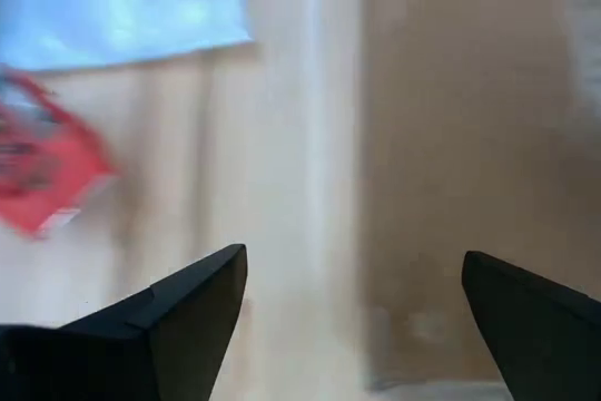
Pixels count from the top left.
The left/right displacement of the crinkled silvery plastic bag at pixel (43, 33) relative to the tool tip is 0.228 metres to the left.
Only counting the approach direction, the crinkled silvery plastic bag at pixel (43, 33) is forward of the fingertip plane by 0.209 metres.
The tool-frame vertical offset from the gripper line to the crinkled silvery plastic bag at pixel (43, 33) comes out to 0.085 metres up.
